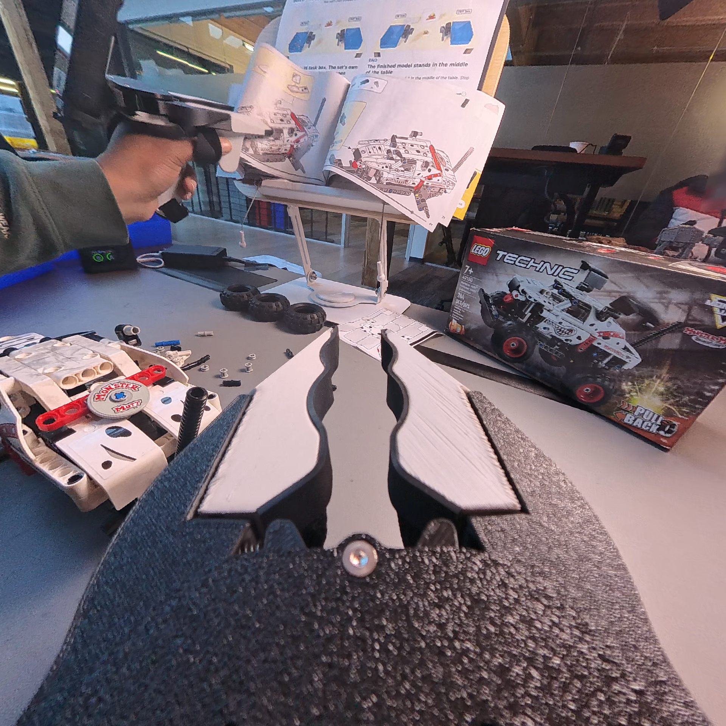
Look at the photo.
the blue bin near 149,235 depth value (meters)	0.688
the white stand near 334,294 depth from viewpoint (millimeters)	506
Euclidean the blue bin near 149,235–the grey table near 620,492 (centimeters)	90.2
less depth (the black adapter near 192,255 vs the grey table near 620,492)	grey table
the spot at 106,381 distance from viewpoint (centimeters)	16.8
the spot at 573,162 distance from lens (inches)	47.3
